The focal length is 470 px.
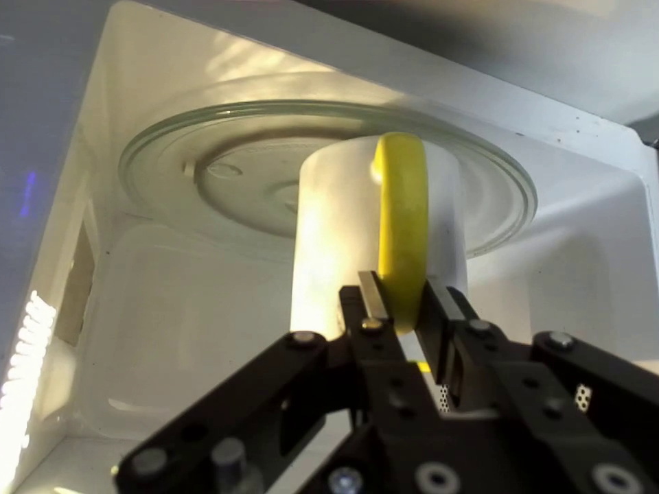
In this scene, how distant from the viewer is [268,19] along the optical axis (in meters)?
0.196

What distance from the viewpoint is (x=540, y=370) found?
0.103m

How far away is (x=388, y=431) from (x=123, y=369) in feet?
1.206

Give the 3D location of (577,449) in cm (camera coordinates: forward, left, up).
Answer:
(7.7, -3.9, -3.2)

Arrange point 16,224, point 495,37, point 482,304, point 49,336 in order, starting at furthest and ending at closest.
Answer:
point 482,304
point 495,37
point 49,336
point 16,224

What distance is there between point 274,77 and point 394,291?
11.2 cm

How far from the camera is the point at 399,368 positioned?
0.332ft

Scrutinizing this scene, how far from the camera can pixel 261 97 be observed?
0.707ft

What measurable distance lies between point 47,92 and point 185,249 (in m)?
0.282

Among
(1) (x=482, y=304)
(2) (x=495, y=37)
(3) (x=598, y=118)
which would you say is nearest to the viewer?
(2) (x=495, y=37)

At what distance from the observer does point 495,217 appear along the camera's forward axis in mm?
316

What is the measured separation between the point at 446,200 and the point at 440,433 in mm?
122

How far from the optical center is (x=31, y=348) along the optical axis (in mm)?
153

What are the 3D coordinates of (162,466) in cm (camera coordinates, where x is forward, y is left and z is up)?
(7.8, 2.8, -3.7)

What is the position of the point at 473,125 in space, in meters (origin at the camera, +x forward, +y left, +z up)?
(0.234, -0.070, 0.060)

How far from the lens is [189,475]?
0.256ft

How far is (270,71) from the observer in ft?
0.678

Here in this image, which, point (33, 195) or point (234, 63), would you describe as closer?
point (33, 195)

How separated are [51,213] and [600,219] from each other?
0.291 m

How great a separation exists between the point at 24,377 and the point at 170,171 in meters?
0.168

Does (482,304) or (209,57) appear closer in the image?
(209,57)

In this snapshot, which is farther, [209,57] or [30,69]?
[209,57]

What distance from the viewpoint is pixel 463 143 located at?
0.229 meters
